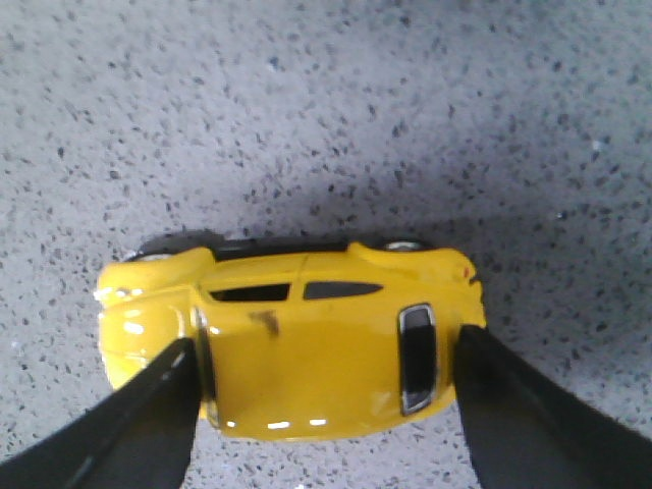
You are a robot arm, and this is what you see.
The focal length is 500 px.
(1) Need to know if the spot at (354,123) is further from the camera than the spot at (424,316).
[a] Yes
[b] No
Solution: a
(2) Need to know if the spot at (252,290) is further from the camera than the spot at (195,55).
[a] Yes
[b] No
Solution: b
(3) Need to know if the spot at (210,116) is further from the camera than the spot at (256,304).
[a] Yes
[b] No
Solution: a
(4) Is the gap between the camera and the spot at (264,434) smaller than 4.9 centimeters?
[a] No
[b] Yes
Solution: a
